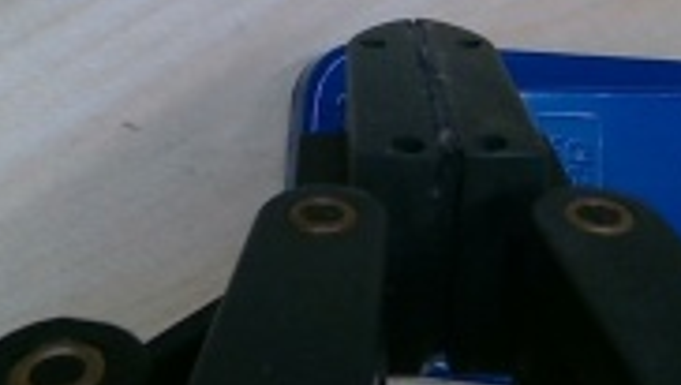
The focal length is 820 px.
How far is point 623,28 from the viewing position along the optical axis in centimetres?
14.3

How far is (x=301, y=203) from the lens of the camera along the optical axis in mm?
78

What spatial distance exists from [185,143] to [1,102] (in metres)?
0.029

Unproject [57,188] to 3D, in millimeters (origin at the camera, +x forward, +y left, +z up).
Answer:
(127, 44, 1)

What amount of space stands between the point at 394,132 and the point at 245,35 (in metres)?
0.057

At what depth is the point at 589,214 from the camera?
0.077 meters

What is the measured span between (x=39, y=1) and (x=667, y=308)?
4.25 inches

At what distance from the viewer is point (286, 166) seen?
132 mm

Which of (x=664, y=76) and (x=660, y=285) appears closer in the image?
(x=660, y=285)

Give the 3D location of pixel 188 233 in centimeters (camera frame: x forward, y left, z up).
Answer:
(12.9, 2.4, -0.6)

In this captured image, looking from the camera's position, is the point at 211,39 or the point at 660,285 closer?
the point at 660,285

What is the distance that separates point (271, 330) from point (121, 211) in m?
0.072

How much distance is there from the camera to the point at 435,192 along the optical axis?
0.273 ft

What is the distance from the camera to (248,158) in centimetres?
13.2

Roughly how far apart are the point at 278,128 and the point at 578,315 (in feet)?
0.245

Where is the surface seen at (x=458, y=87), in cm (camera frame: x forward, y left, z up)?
(9.3, -1.4, 1.2)

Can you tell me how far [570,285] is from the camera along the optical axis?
0.224ft

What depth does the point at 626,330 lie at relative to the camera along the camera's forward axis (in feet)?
0.205

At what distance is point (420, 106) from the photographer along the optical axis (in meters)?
0.090
